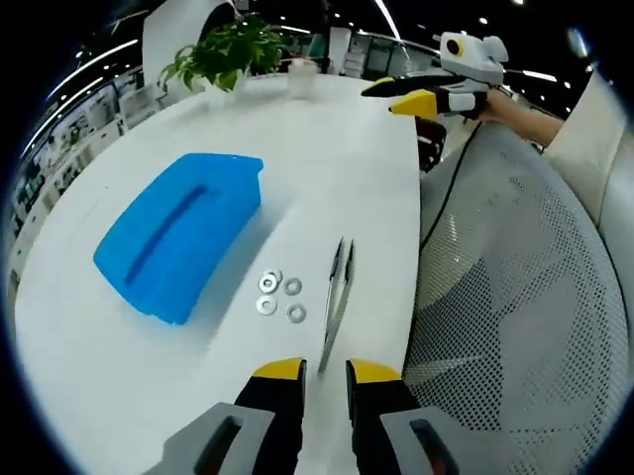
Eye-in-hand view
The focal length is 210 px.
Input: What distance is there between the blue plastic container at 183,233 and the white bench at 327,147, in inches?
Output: 10.0 inches
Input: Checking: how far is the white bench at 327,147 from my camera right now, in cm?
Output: 31.2 centimeters
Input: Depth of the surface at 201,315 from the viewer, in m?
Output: 0.144 meters
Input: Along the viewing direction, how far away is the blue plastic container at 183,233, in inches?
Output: 7.2 inches
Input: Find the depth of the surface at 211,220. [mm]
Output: 142 millimeters
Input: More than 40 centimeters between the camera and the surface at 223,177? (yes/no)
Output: no
